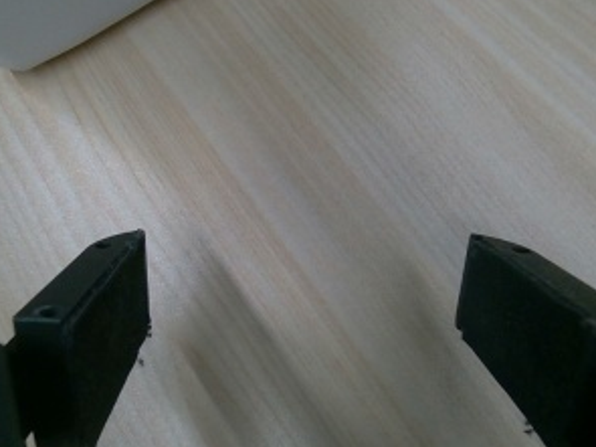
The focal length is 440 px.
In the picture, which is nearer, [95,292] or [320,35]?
[95,292]

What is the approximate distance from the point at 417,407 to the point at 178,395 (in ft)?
0.205

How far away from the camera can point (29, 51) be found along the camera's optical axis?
123 mm

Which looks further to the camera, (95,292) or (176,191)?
(176,191)

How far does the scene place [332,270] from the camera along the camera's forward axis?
123mm

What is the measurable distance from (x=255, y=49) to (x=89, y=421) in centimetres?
11.2

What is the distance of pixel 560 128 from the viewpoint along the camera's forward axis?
13.1 cm

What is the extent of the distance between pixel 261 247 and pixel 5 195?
0.265 ft

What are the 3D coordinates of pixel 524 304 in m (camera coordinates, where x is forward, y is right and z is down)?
(0.079, 0.039, 0.014)

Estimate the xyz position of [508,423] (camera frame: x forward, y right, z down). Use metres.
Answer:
(0.115, 0.053, 0.050)

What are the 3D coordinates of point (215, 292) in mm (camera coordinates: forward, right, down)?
(121, -23, 19)

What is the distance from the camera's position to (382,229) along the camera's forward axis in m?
0.125

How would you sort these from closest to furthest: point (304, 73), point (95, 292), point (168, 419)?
point (95, 292) → point (168, 419) → point (304, 73)

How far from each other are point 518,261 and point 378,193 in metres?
0.050

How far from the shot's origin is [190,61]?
136mm

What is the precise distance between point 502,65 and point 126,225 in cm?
12.0

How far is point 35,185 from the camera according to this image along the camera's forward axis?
128mm

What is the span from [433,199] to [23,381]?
0.106 m

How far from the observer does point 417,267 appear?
12.3cm

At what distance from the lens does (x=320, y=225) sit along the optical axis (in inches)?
4.93

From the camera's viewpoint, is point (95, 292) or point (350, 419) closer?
point (95, 292)

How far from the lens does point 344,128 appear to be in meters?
0.131

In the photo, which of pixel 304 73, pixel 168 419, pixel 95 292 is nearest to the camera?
pixel 95 292
